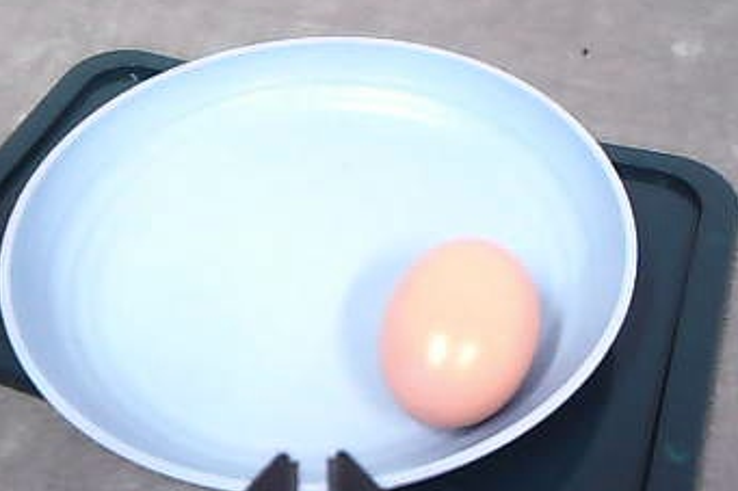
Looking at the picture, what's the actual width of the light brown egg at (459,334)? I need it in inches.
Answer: About 1.7 inches
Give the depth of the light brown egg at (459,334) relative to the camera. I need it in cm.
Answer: About 26.4 centimetres
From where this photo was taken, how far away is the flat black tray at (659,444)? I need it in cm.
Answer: About 27.5 centimetres
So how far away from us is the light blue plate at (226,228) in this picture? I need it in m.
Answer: About 0.344 metres
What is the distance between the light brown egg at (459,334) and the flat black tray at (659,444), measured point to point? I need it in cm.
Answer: About 6.6 centimetres
